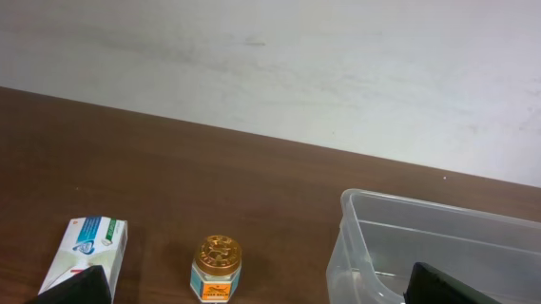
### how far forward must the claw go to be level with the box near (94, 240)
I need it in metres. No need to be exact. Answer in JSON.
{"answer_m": 0.15}

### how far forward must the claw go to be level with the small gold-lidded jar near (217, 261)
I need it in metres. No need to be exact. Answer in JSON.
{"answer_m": 0.13}

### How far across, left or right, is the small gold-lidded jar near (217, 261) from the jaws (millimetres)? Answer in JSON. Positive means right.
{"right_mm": -37}

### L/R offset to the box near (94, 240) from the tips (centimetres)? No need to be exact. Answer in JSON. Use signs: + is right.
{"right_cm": -15}

